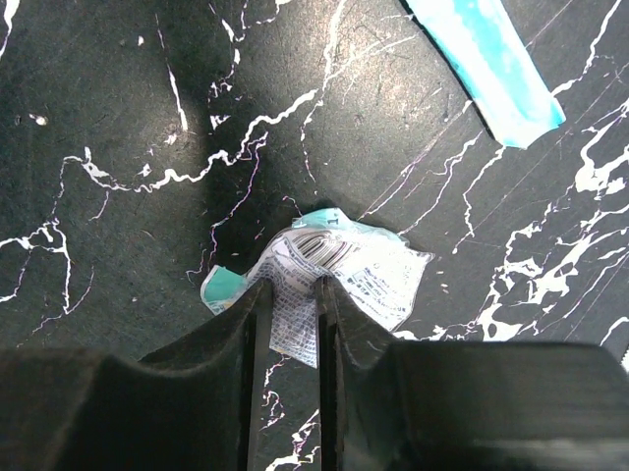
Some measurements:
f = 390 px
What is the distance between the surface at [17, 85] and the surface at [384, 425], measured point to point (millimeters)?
132
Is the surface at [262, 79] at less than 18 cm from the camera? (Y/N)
Y
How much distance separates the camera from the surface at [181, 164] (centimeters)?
12.7
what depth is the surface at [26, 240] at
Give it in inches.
5.2
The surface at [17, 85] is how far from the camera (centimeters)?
10.9
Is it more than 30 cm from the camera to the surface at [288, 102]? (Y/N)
N
